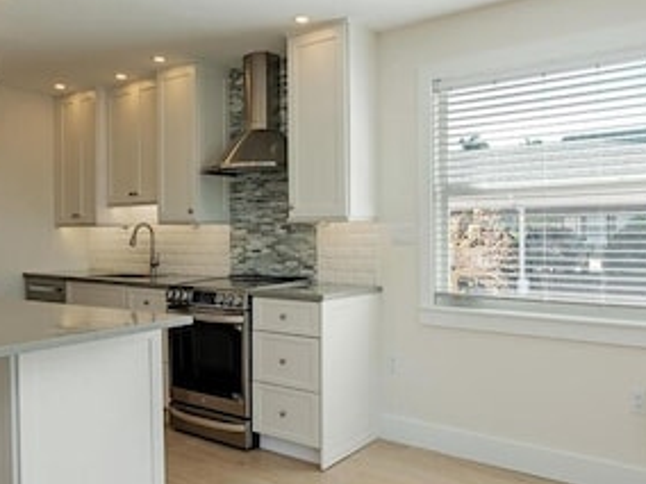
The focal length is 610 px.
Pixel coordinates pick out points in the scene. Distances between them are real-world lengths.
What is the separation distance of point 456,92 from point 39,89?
375 centimetres

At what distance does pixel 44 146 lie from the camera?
5.49 metres

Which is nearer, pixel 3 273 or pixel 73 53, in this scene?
pixel 73 53

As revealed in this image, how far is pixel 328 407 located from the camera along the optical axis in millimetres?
3363

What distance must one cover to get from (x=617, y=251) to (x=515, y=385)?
89cm

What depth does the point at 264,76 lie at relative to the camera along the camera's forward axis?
4.21 m

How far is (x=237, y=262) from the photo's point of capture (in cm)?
471

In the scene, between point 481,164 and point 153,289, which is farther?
point 153,289

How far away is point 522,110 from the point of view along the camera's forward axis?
328cm

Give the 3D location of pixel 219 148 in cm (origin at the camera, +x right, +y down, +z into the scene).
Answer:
(-78, -71, 460)

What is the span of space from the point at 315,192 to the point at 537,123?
1347 mm

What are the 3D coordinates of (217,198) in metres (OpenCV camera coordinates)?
(-0.80, -0.33, 4.60)

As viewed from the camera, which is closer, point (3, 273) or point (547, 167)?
point (547, 167)

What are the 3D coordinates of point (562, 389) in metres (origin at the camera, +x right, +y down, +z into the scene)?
(1.24, 0.76, 3.13)

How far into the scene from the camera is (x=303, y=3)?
329 cm

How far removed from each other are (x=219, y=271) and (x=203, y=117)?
121 cm

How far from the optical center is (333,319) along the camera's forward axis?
3412 mm

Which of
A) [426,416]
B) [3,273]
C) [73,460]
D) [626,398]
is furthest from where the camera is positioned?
[3,273]

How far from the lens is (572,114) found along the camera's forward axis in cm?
312

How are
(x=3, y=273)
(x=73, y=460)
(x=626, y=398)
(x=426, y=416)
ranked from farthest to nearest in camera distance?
(x=3, y=273) > (x=426, y=416) > (x=626, y=398) > (x=73, y=460)

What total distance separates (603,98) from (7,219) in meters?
4.68

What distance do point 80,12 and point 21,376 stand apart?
2.18 meters

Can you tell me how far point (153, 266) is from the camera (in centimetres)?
518
